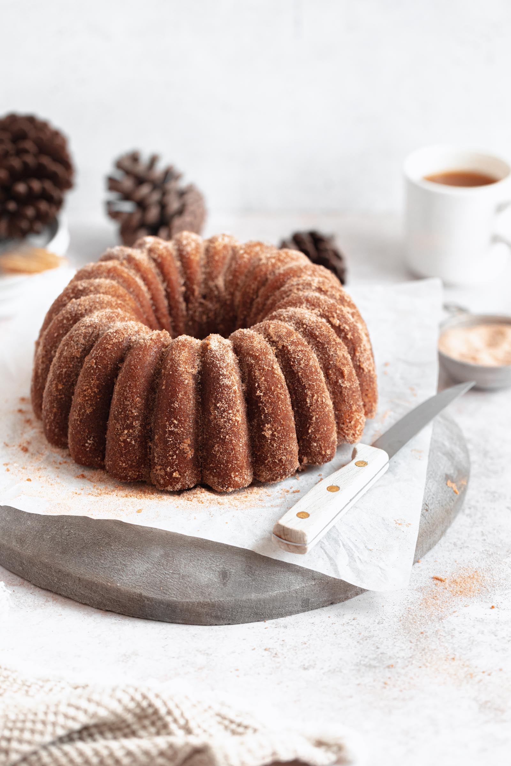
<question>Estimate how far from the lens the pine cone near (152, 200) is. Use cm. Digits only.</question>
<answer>119.3</answer>
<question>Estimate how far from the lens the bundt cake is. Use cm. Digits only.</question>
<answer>83.6</answer>
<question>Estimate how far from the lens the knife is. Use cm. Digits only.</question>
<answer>81.3</answer>
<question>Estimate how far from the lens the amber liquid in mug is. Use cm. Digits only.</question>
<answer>117.3</answer>
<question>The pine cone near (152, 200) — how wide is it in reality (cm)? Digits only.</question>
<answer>8.6</answer>
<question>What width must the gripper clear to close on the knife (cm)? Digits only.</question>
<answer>2.2</answer>
